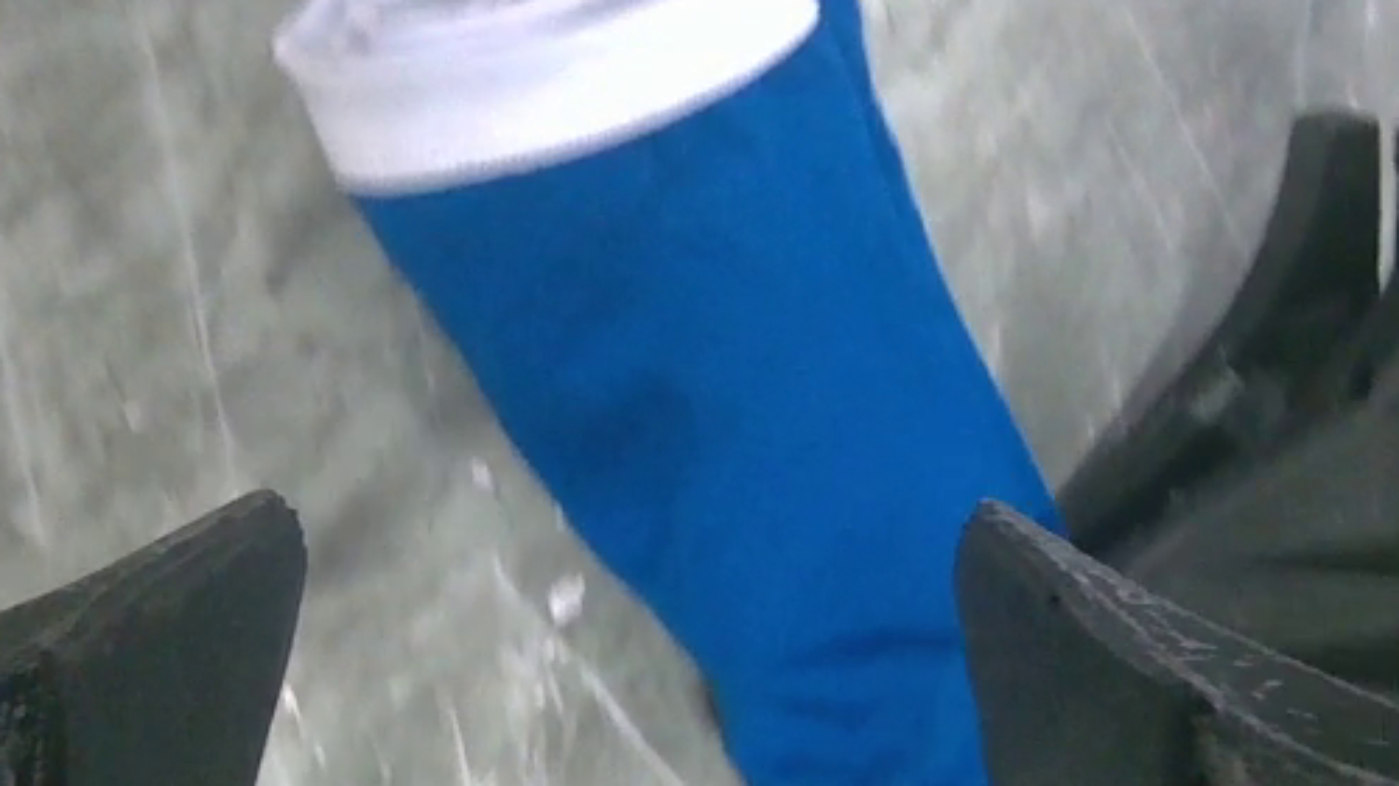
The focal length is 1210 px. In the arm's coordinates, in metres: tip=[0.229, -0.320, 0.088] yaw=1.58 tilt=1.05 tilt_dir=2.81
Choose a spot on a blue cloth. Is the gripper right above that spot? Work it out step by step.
Blue cloth: pixel (678, 283)
Spot straight below the gripper: (428, 496)
Error right in the image ≈ 0.036 m
Error up in the image ≈ 0.038 m
Image right, in the arm's axes = (cos(yaw), sin(yaw)) = (cos(1.58), sin(1.58)) = (-0.009, 1.000)
Image up, in the arm's axes = (-sin(yaw), cos(yaw)) = (-1.000, -0.009)
Move = error right · image right + error up · image up = 0.036 · (-0.009, 1.000) + 0.038 · (-1.000, -0.009) = (-0.038, 0.036) m
Goal = tip + move = (0.229, -0.320) + (-0.038, 0.036) = (0.191, -0.284) m
Distance to move = √((-0.038)² + 0.036²) = 0.052 m
Lined up (within 0.02 m)? 0.052 ≥ 0.02, so no
